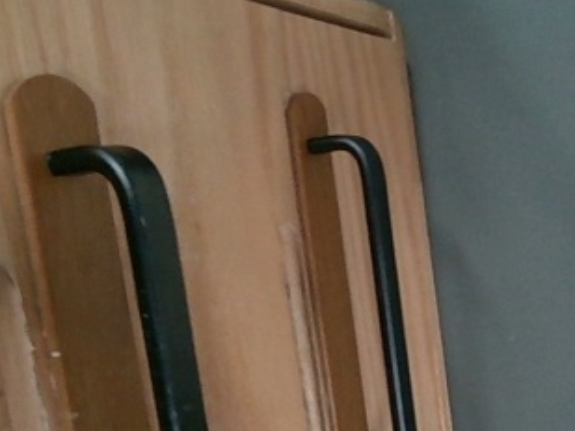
In camera coordinates, pixel (449, 301) has a depth of four hundred fifty millimetres.
The distance separating pixel (425, 23) and pixel (447, 143) is roughly seventy-four millimetres.
The estimated depth of pixel (401, 93) from the camera is four hundred thirty-six millimetres.
Looking through the camera, pixel (425, 23) is about four hundred forty millimetres away.
Of pixel (427, 309) and pixel (281, 235), the one farther from the camera is pixel (427, 309).
The camera depth at pixel (484, 201) is four hundred thirty millimetres.
Measured from the camera, pixel (447, 143) is four hundred forty millimetres away.
